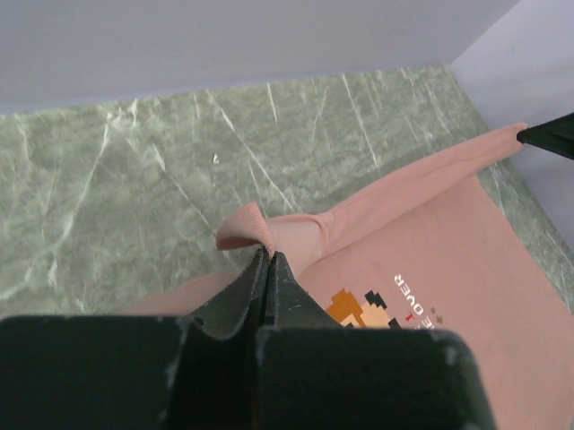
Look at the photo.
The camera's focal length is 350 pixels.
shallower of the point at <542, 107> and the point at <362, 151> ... The point at <362, 151>
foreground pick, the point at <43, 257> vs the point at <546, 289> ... The point at <43, 257>
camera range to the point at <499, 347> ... 47.1 cm
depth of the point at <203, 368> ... 4.5 cm
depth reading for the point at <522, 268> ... 56.8 cm
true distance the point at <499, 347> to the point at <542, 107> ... 47.5 cm
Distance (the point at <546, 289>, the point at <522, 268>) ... 5.9 cm
